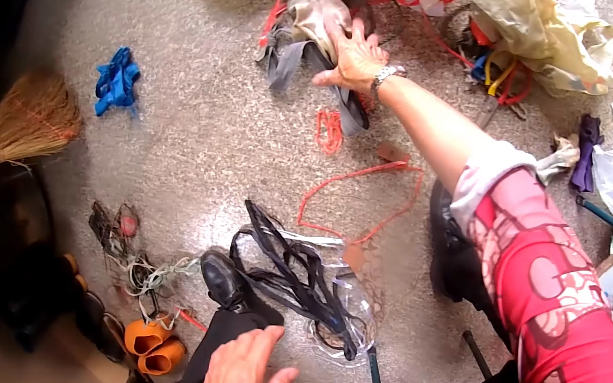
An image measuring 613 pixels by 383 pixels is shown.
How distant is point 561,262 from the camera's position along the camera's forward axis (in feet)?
0.404

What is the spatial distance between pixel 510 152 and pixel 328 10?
14.16 inches

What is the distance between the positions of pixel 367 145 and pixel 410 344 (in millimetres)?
491

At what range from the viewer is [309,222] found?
546 millimetres

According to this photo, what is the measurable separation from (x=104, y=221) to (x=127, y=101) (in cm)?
28.8

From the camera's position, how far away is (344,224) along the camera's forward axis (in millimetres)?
542

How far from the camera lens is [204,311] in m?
0.637

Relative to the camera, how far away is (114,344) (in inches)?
27.78

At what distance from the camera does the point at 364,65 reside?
338mm

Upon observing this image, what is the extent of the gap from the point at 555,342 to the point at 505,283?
5.9cm

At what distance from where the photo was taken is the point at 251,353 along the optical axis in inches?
9.24

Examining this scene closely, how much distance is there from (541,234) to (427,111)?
0.156 m

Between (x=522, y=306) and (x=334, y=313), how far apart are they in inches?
19.01

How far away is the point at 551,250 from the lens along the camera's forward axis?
0.131 metres

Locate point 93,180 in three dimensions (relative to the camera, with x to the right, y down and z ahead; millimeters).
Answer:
(-531, -45, 573)

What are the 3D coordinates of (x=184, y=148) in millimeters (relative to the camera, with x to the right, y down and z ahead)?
(-239, -88, 528)

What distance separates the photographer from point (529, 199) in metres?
0.159

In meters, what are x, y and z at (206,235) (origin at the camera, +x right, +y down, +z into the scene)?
(-0.210, 0.087, 0.573)
